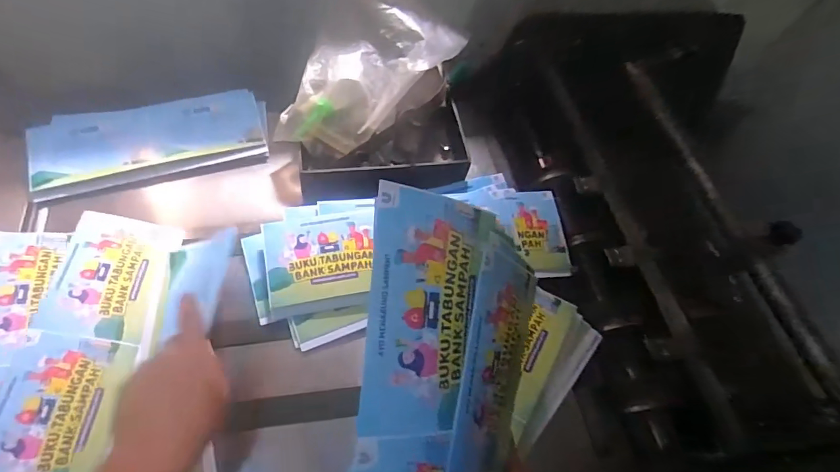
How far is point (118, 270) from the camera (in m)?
0.516
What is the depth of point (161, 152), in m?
0.626
